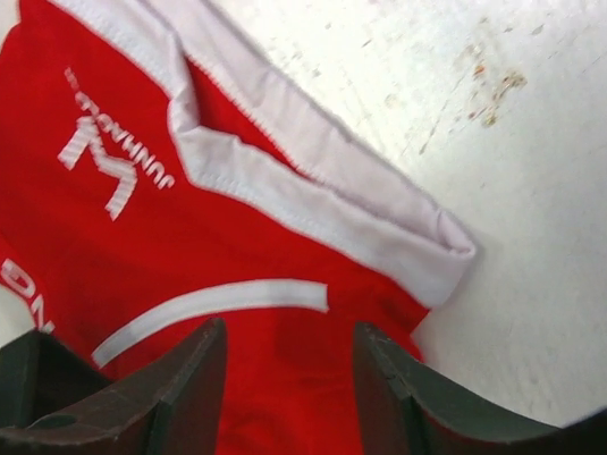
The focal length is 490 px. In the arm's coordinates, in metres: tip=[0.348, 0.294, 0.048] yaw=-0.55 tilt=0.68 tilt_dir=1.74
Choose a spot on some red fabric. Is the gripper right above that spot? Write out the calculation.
Red fabric: at (188, 241)
Going straight down, the gripper lands at: (328, 294)
Error right in the picture ≈ -0.061 m
Error up in the picture ≈ 0.010 m
Picture right, in the arm's axes = (cos(yaw), sin(yaw)) = (cos(-0.55), sin(-0.55)) = (0.853, -0.523)
Picture up, in the arm's axes = (-sin(yaw), cos(yaw)) = (0.523, 0.853)
Move = error right * picture right + error up * picture up = -0.061 * (0.853, -0.523) + 0.010 * (0.523, 0.853) = (-0.047, 0.040) m
Target = tip + move = (0.348, 0.294) + (-0.047, 0.040) = (0.301, 0.334) m
Length of the move = sqrt((-0.047)^2 + 0.040^2) = 0.062 m
Lined up (within 0.02 m)? 0.062 >= 0.02, so no
